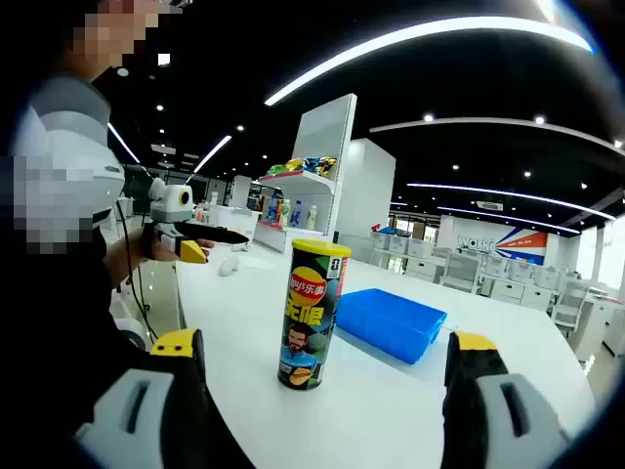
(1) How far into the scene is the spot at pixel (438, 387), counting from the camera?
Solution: 23.6 centimetres
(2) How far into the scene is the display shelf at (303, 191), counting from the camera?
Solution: 161.7 centimetres
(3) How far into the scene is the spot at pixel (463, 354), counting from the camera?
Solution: 6.8 centimetres
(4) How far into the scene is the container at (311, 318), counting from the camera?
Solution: 21.7 centimetres
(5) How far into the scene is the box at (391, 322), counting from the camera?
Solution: 35.2 centimetres
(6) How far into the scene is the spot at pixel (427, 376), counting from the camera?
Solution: 27.0 centimetres
